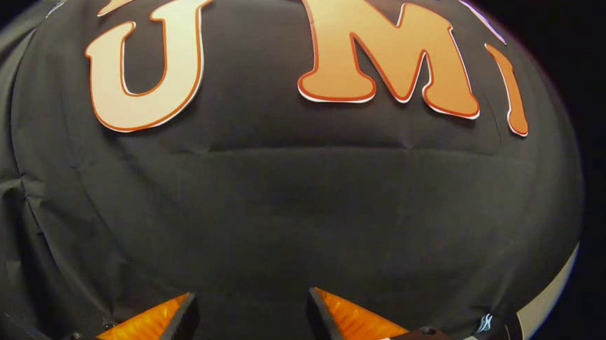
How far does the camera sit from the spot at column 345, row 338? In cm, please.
7.5 cm
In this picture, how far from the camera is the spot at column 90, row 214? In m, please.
0.393 m
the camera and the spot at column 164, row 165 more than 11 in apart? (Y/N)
Y
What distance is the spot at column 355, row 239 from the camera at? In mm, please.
413 mm
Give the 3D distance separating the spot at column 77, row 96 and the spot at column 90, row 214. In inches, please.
14.3 in
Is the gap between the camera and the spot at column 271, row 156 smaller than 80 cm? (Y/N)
Y
